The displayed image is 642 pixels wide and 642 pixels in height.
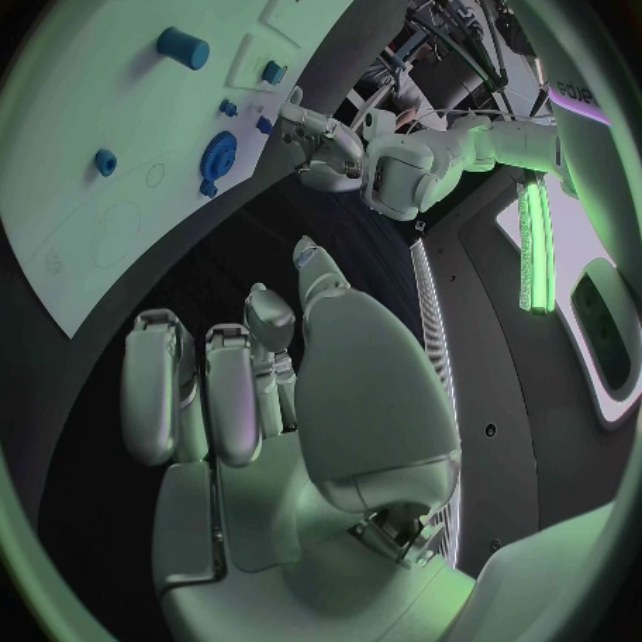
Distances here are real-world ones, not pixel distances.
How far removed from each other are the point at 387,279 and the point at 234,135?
1.608 m

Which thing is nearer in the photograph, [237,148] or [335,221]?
[237,148]

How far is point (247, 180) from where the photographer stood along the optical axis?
37.5cm

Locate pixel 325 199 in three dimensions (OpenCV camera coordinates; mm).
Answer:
(43, -748, 1345)

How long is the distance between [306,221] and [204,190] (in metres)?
0.867

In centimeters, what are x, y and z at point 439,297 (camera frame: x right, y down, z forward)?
(130.6, -20.2, 185.3)

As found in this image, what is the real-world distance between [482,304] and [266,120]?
6.520 ft

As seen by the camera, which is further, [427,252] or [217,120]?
[427,252]

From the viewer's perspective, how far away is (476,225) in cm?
185.3

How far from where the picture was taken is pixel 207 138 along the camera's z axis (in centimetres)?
16.2

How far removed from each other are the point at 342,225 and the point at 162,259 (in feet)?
4.351

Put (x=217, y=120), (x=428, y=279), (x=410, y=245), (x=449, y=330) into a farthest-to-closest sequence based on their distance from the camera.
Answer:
(x=410, y=245) → (x=428, y=279) → (x=449, y=330) → (x=217, y=120)

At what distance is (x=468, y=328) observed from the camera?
1429 mm

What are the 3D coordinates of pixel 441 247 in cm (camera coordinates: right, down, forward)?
(162.7, -79.1, 220.2)

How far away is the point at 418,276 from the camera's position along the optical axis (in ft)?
7.513

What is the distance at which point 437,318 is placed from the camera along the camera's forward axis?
175.7 cm

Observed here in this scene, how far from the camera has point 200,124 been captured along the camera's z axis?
0.136 meters

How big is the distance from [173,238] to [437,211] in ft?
10.648

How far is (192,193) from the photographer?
20.6 centimetres

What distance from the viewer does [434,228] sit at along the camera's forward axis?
2495 millimetres

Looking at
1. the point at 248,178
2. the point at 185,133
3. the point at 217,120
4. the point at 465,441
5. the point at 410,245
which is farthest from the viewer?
the point at 410,245

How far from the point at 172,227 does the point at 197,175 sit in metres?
0.070

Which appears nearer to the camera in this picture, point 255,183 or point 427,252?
point 255,183
